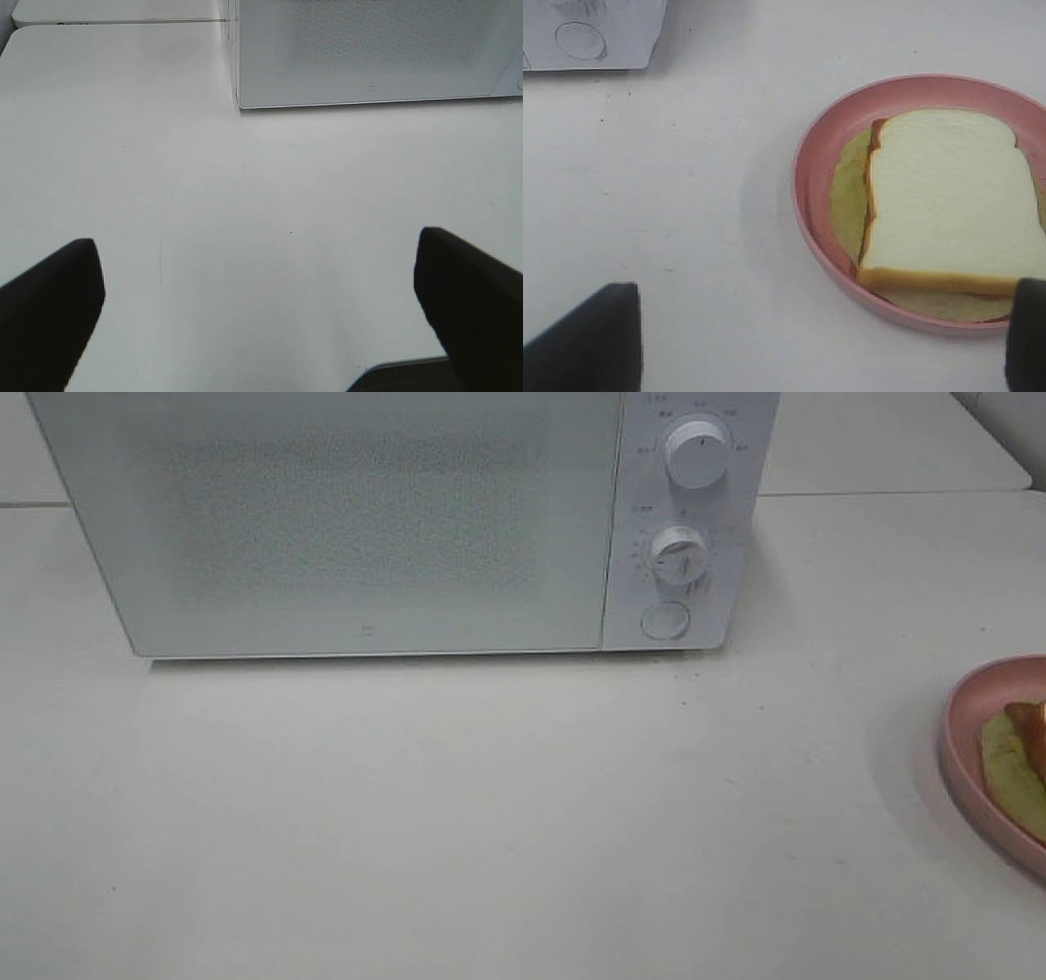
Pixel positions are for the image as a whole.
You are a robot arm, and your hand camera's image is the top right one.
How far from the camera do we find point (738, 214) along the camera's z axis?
44.4cm

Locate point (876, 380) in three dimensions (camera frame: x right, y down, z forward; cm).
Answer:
(5.2, 10.4, 36.4)

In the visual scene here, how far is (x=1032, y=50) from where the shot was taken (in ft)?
1.77

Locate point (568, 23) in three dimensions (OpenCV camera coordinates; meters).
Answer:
(-0.161, -0.129, 0.487)

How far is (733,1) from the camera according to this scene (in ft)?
1.98

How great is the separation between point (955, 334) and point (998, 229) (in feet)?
0.21

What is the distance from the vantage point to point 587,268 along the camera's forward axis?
425 millimetres

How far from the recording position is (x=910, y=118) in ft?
1.39

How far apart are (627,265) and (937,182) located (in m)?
0.20

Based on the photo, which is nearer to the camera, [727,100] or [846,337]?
[846,337]

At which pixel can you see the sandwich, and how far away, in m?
[962, 206], 0.377 m

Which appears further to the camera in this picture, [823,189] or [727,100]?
[727,100]

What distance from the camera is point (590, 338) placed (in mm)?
98

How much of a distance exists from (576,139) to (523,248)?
10.0cm

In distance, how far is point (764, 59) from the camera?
54.8cm

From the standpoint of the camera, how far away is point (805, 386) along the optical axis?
36.5 cm

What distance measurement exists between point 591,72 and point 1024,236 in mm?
374

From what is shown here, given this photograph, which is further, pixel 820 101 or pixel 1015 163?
pixel 820 101
